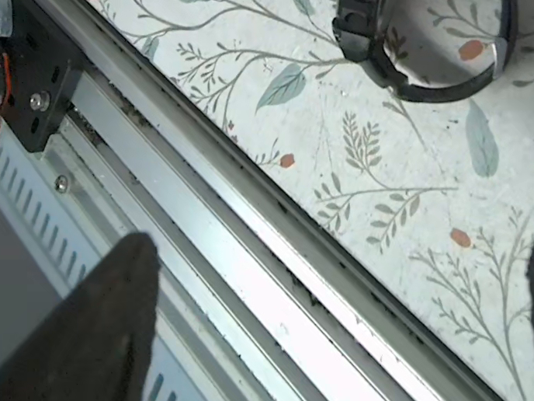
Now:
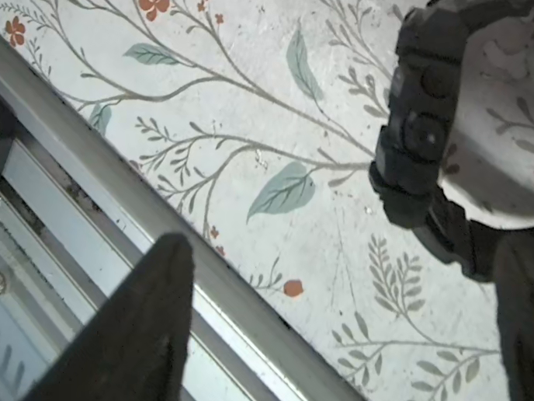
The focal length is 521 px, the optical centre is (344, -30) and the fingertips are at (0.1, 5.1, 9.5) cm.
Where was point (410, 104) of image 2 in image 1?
out of view
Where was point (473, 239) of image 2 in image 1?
[405, 82]
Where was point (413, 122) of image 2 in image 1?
out of view
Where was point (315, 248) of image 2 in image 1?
[304, 127]
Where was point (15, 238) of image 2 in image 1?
[77, 150]
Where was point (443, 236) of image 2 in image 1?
[382, 70]
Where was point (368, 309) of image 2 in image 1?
[341, 169]
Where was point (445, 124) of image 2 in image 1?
out of view
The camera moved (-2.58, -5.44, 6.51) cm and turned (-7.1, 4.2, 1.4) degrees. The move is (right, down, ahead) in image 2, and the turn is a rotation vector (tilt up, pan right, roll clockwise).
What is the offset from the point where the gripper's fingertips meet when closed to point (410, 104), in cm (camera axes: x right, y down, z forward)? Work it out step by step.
In image 1: out of view, so can't triangulate
Estimated depth ≈ 12.4 cm
Right of the camera ≈ 1.6 cm
Down from the camera ≈ 3.0 cm
Offset = (right, down, depth) - fingertips = (1.6, 3.0, 12.4) - (0.1, 5.1, 9.5) = (1.5, -2.1, 2.9) cm
If I closed now, would that point be between the fingertips? no
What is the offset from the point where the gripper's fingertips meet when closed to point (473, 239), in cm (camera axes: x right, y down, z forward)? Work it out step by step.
In image 1: (405, 82)
Lens distortion: small
Corrected for the turn = (405, 82) rotated by (7.1, -4.2, -1.4) degrees = (368, 14)
Parallax in y = 14 - 239 = -225 px
Pixels from centre = 14 - (-30) = 44 px
Depth = (focal length * move down - pixels from centre * move ahead) / parallax = (521 * (-5.44) - 44 * 6.51) / (-225) = (-2834.24 - 286.44) / (-225) = -3120.68 / (-225) = 13.9 cm
Right of the camera ≈ 3.5 cm
Down from the camera ≈ 6.7 cm
Offset = (right, down, depth) - fingertips = (3.5, 6.7, 13.9) - (0.1, 5.1, 9.5) = (3.4, 1.6, 4.4) cm
If I closed now, would that point be between the fingertips? no
